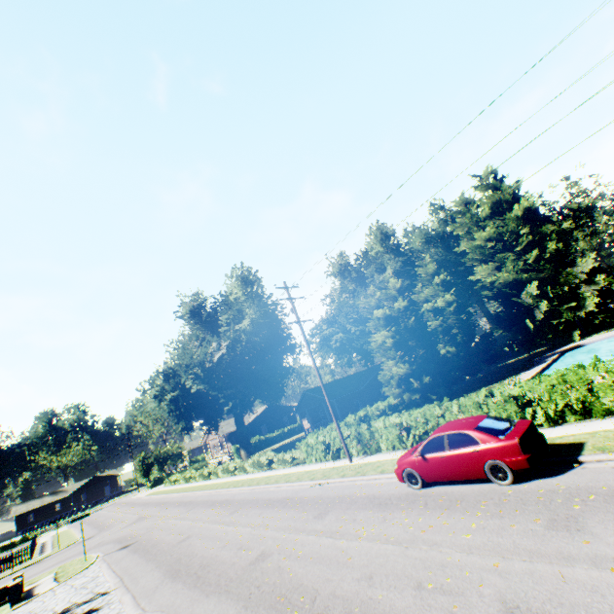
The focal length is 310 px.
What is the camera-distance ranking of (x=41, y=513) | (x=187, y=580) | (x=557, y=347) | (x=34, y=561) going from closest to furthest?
(x=187, y=580), (x=34, y=561), (x=557, y=347), (x=41, y=513)

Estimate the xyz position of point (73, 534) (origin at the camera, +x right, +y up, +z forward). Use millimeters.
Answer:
(-25388, -24767, 33603)

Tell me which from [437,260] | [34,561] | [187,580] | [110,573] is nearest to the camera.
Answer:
[187,580]

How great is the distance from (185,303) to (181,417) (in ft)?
48.0

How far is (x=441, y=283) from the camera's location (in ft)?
135

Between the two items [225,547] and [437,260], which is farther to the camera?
[437,260]

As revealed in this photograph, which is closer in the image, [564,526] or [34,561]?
[564,526]

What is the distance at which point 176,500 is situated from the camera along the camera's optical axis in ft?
99.6

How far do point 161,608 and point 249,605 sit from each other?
3610 mm

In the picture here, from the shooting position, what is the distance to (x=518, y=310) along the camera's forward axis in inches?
1605

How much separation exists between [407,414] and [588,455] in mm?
8393

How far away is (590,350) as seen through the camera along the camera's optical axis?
31.8m

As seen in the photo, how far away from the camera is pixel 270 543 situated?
1087 cm

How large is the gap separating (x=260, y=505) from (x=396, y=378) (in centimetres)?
1653

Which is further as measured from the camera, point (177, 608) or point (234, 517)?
point (234, 517)

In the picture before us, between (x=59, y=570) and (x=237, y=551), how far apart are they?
16105mm

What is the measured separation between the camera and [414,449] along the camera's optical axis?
11.4m

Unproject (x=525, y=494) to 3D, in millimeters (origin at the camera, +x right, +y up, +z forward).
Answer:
(5473, -4710, 7810)

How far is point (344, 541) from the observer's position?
352 inches

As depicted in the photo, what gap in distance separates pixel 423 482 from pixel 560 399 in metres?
5.85

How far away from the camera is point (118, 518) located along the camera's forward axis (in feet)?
111

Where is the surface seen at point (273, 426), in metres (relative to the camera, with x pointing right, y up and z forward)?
(-6.22, -22.38, 57.94)

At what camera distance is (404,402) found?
28.6 m
